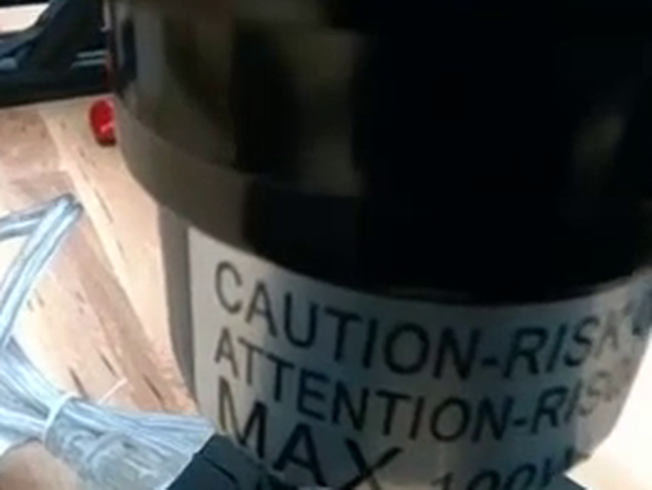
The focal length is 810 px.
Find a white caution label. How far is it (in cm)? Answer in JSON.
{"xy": [419, 409], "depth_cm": 5.8}
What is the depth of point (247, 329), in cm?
6.0
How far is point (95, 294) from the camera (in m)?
0.314
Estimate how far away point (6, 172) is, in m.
0.379
